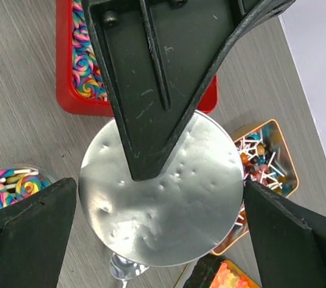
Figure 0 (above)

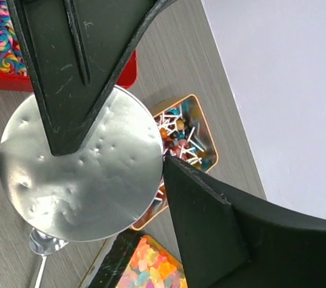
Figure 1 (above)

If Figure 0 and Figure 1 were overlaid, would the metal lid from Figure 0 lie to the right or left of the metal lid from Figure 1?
right

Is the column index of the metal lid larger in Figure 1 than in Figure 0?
no

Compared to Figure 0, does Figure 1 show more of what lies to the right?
yes

